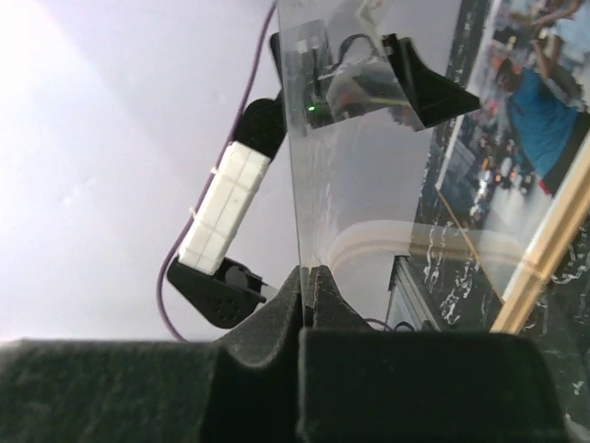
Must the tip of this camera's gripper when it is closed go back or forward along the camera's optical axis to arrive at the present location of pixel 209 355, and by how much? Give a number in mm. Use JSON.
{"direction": "back", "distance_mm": 114}

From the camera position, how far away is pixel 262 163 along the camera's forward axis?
0.517 metres

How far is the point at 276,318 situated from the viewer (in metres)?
0.091

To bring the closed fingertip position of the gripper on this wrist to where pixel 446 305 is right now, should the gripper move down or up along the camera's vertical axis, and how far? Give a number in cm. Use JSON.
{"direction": "down", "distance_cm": 12.3}

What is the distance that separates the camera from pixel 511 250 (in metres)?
0.469

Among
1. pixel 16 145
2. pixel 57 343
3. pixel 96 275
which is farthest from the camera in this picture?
pixel 96 275

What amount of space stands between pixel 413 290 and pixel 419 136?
316 mm

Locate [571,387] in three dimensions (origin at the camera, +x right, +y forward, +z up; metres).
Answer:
(0.266, 0.358, -0.160)

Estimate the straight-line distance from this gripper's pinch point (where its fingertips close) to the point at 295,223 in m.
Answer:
0.727

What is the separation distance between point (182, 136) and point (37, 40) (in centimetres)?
28.6

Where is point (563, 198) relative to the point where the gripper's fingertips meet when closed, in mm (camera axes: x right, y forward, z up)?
(262, 224, 42)

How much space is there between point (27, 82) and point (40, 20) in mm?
113

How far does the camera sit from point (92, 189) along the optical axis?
2.795 ft

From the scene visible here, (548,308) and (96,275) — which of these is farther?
(96,275)

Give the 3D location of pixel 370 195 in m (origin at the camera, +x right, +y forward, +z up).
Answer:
(0.163, 0.851, 0.056)

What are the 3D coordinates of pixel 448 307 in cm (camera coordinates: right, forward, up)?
(25.6, 64.2, -14.4)

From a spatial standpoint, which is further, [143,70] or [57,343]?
[143,70]

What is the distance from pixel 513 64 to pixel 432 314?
1.407 feet

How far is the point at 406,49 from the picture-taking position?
422mm

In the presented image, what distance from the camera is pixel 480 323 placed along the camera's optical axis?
0.535 metres

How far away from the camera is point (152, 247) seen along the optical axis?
899mm

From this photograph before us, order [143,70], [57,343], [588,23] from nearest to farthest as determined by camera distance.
[57,343] → [588,23] → [143,70]

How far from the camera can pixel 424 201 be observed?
0.780 m

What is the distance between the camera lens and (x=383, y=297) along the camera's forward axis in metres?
0.962

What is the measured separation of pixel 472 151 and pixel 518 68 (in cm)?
14.1

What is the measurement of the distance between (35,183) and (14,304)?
30.8 centimetres

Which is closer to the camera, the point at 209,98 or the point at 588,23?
the point at 588,23
